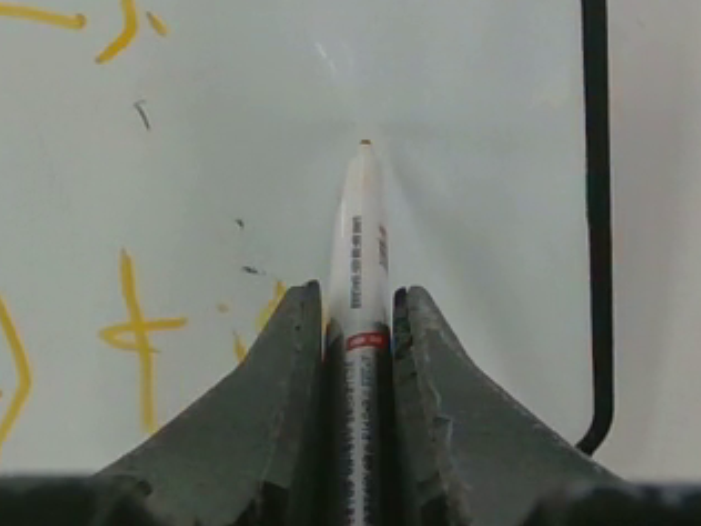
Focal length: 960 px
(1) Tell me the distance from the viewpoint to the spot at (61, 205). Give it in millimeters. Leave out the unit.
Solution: 241
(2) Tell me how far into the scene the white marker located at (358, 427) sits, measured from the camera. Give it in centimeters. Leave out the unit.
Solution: 11.0
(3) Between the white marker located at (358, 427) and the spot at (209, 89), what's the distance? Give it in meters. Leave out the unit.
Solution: 0.137
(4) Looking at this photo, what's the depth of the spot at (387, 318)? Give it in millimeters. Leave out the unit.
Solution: 142
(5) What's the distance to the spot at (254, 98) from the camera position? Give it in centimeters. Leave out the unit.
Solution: 22.9
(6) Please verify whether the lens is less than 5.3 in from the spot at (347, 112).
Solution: no
